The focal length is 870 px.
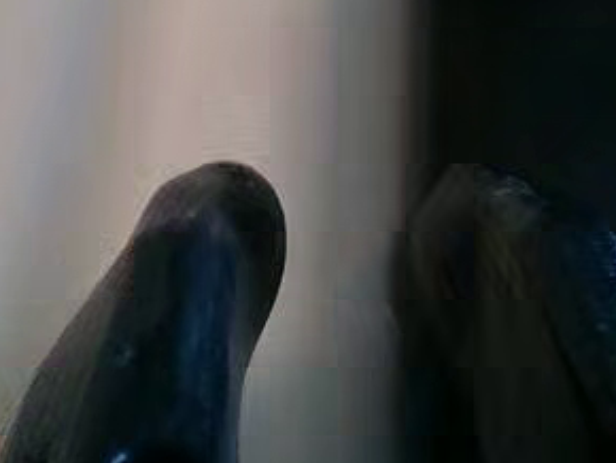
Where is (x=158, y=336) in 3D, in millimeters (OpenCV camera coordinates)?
(-11, 8, 66)

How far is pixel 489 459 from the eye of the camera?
0.08 m

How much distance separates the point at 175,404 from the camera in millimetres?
62

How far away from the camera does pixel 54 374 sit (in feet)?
0.22

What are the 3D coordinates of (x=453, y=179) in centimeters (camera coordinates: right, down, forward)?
(1.5, -0.6, 9.0)

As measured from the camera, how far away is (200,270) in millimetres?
72

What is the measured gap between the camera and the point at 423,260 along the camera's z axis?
96 millimetres

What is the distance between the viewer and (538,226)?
74 mm

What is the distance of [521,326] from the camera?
0.07m

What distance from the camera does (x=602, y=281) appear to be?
0.219 ft

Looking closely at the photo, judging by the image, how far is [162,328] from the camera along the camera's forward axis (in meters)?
0.07

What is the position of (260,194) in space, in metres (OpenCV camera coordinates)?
(-0.005, -0.004, 0.092)
